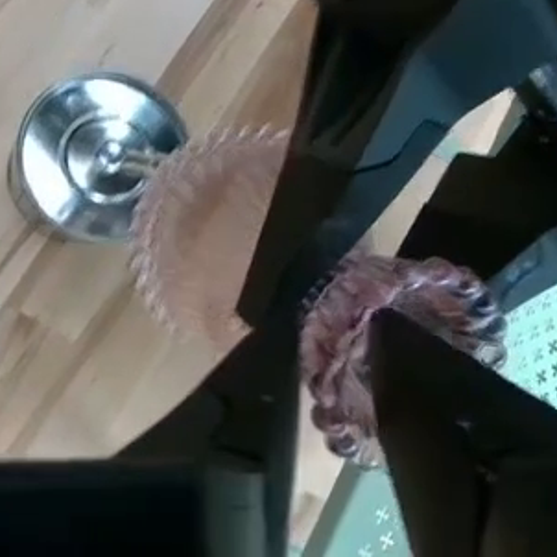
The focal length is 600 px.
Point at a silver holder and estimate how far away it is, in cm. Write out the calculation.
Pixel: (100, 133)
Endpoints: (44, 227), (135, 80)
Apparent size = sqrt((135 - 44)^2 + (227 - 80)^2) = 173 px
True size ≈ 7.6 cm
Distance from the camera = focal length * true size / apparent size = 600 * 7.6 / 173 = 26.4 cm
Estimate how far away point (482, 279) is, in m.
0.13
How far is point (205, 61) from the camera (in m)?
0.38
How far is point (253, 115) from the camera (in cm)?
39.1
